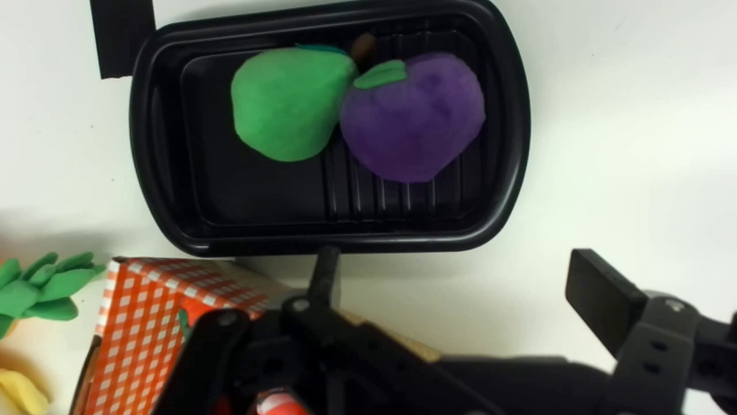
What distance separates the black tray from the camera (centimetres)?
30.4 centimeters
Could you estimate how far the grape plush toy at column 413, row 114 is from the camera (centimetres)?
21.5 centimeters
Estimate the grape plush toy at column 413, row 114's real width, not how big it looks in the image. I need it in centimetres.
7.5 centimeters
how far between the black tray at column 239, row 203 and the grape plush toy at column 413, row 114
I need it in centimetres.
15.3 centimeters
